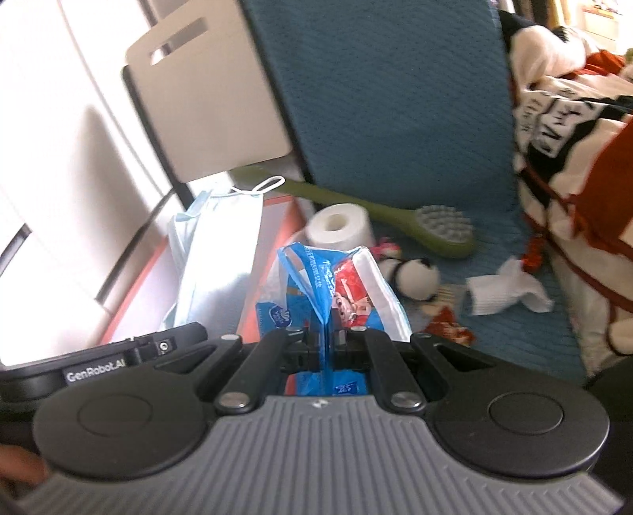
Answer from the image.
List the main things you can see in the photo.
There is a gripper, a plastic packet, a toilet roll, a green brush, a face mask, a small plush toy, a crumpled white tissue or cloth, and a patterned fabric item on the right.
Length of the straight line joining the blue quilted seat @ (396, 119) and the toilet roll @ (341, 226), in metres?
0.188 metres.
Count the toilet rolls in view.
One
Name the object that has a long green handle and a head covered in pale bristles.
A brush
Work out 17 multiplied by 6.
102
Looking at this photo, what's the depth of the blue quilted seat @ (396, 119), in metres?
0.406 metres.
